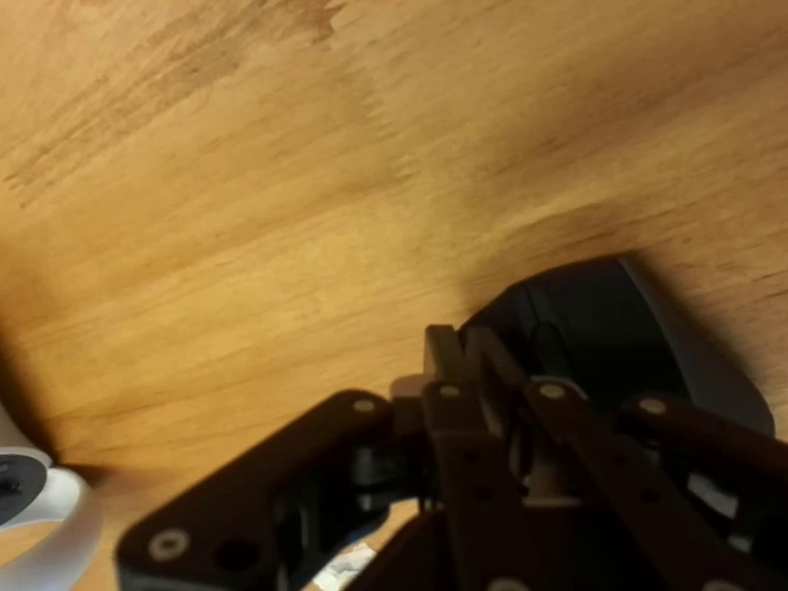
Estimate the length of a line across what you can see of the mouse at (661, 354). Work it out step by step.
Physical span ≈ 8.3 cm
Edges: (517, 282), (768, 408)
Span in pixels = √((768 - 517)² + (408 - 282)²) = 281 px
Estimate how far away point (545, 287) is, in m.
0.165
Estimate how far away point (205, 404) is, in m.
0.238
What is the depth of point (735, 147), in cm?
15.2
